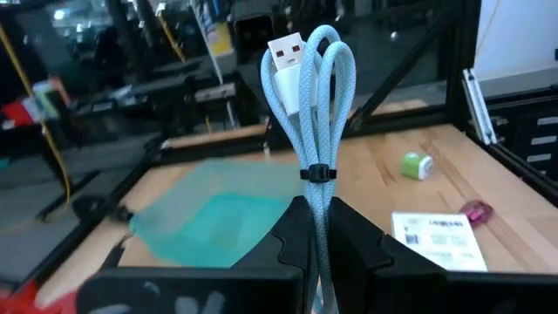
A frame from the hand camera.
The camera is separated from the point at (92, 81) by ten feet.
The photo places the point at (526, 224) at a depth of one foot.
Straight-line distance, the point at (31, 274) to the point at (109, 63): eleven feet.
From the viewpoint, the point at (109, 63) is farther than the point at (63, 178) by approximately two feet.
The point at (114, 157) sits ten feet from the camera.
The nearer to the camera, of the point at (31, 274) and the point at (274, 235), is the point at (274, 235).
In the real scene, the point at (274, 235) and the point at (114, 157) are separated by twelve feet, point to point.
